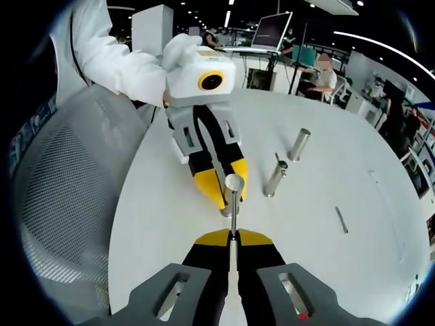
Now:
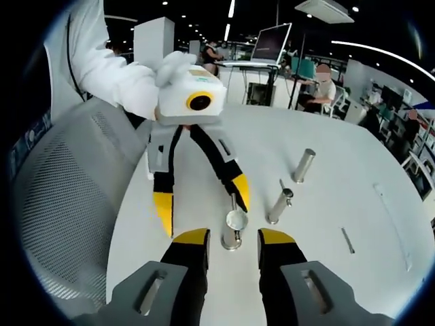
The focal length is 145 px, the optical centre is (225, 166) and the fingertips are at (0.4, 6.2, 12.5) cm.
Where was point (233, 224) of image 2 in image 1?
[231, 185]
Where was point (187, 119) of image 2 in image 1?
[199, 99]
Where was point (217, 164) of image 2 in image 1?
[218, 145]
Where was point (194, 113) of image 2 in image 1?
[205, 92]
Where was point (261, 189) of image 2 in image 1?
[258, 163]
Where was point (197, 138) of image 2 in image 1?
[204, 119]
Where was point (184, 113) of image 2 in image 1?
[196, 93]
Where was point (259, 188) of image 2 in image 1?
[257, 162]
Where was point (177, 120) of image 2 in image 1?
[188, 101]
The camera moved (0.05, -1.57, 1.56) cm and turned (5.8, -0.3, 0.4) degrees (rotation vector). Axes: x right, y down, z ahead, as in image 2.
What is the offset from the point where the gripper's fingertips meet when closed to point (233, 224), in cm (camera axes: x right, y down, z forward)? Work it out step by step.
Same point in image 1: (231, 185)
Lens distortion: too large to triangulate
Depth ~ 11.4 cm
Right of the camera ~ 0.7 cm
Down from the camera ~ 4.9 cm
Offset = (right, down, depth) - fingertips = (0.7, 4.9, 11.4) - (0.4, 6.2, 12.5) = (0.3, -1.3, -1.1) cm
Would the fingertips close on that exact spot? maybe
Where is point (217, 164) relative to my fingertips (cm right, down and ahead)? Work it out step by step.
Same point in image 1: (218, 145)
Lens distortion: small
With the camera's turn undone = (218, 145) rotated by (-5.8, 0.3, -0.4) degrees = (219, 160)
Disparity in y = 160 - 164 = -4 px, too small to triangulate
Depth ~ 18.4 cm
Right of the camera = (x - centre x) * depth / focal length = (217 - 225) * 18.4 / 145 = -1.0 cm
Down from the camera = (y - centre y) * depth / focal length = (164 - 166) * 18.4 / 145 = -0.3 cm
Offset = (right, down, depth) - fingertips = (-1.0, -0.3, 18.4) - (0.4, 6.2, 12.5) = (-1.4, -6.5, 5.9) cm
Would the fingertips close on that exact spot? no
